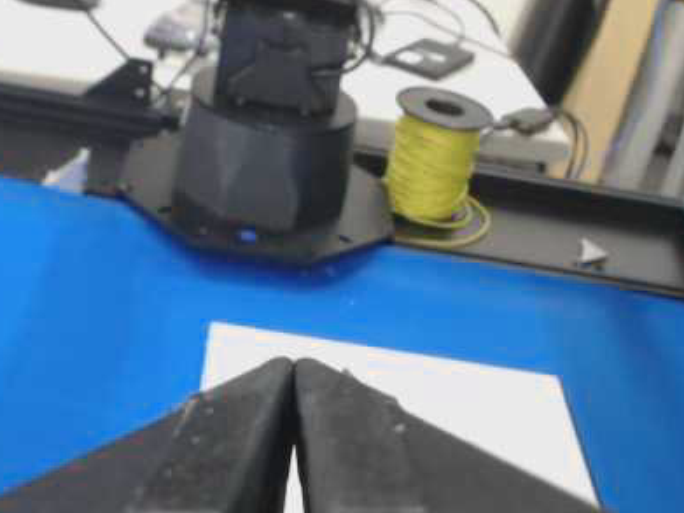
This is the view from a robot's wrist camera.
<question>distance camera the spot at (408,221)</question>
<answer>It's roughly 33.0 in from the lens.</answer>
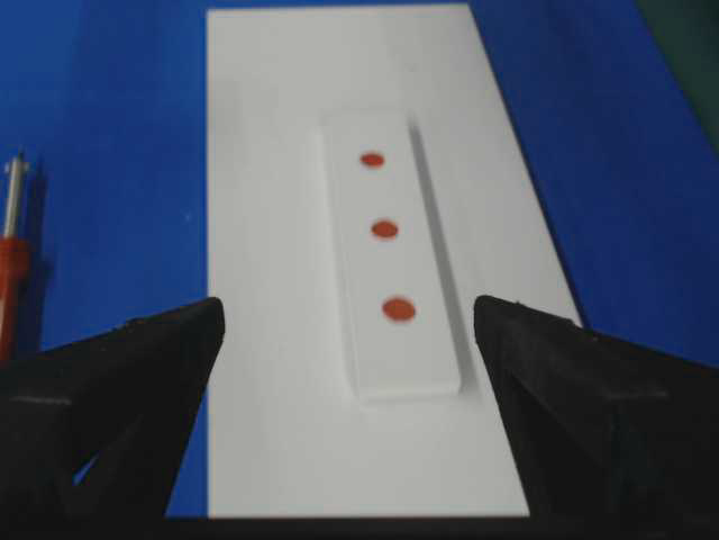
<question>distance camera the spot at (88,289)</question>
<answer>It's roughly 17.5 in from the lens.</answer>
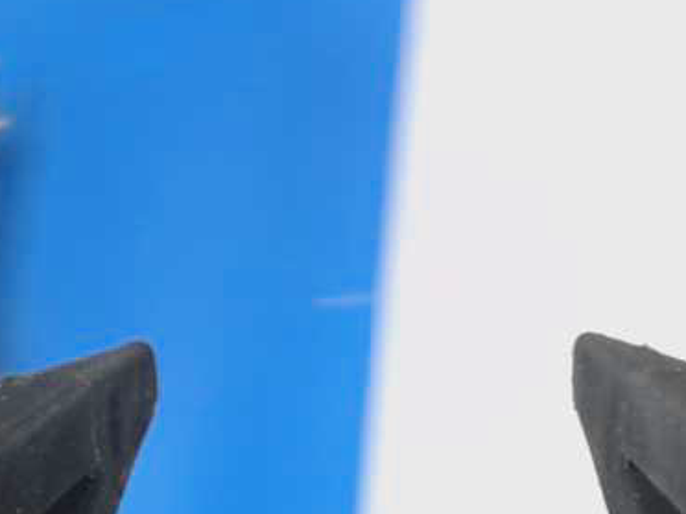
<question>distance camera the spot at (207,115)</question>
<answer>It's roughly 14.0 in from the lens.</answer>
